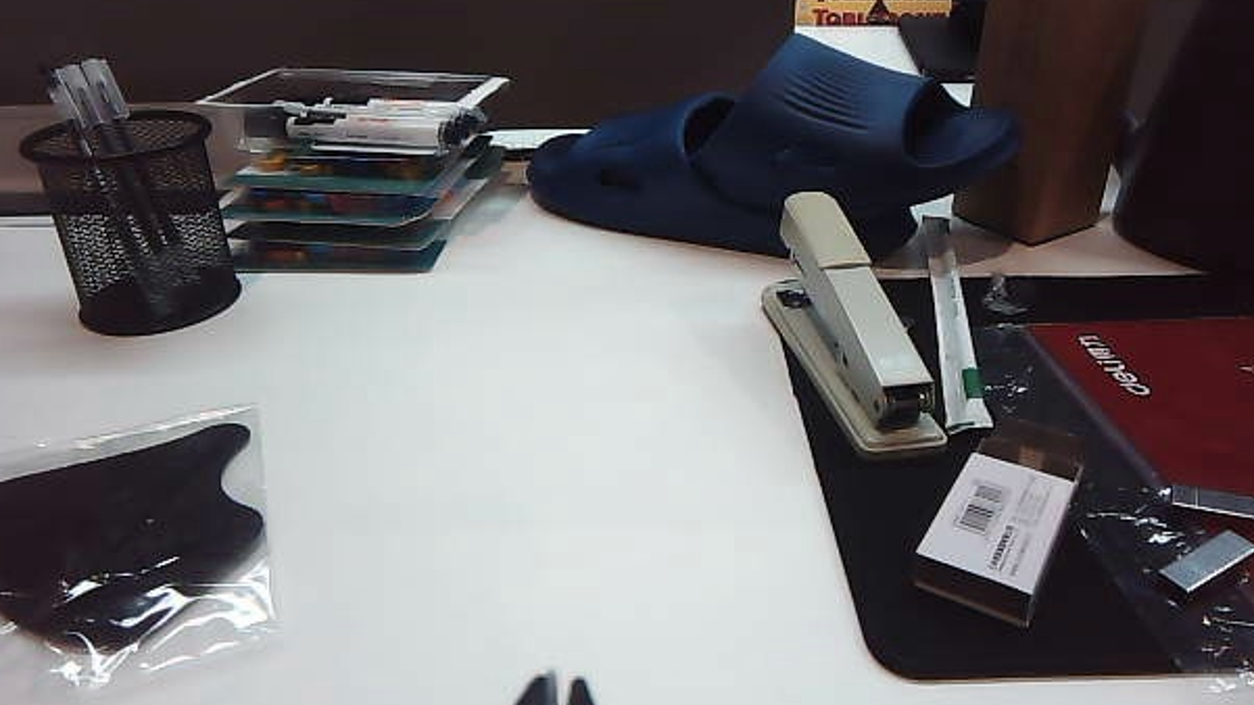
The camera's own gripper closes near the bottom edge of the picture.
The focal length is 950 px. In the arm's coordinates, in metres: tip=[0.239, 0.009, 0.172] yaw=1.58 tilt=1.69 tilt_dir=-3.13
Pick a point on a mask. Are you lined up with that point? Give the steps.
Mask: at (113, 535)
Where the gripper would land if lowered straight down: below the picture
Offset right in the picture ~ -0.202 m
Offset up in the picture ~ 0.219 m
Picture right, in the arm's axes = (cos(yaw), sin(yaw)) = (cos(1.58), sin(1.58)) = (-0.009, 1.000)
Picture up, in the arm's axes = (-sin(yaw), cos(yaw)) = (-1.000, -0.009)
Move = offset right * picture right + offset up * picture up = -0.202 * (-0.009, 1.000) + 0.219 * (-1.000, -0.009) = (-0.217, -0.204) m
New position = tip + move = (0.239, 0.009) + (-0.217, -0.204) = (0.022, -0.195) m
Distance to move = sqrt((-0.217)**2 + (-0.204)**2) = 0.298 m
Lined up (within 0.02 m)? 0.298 >= 0.02, so no
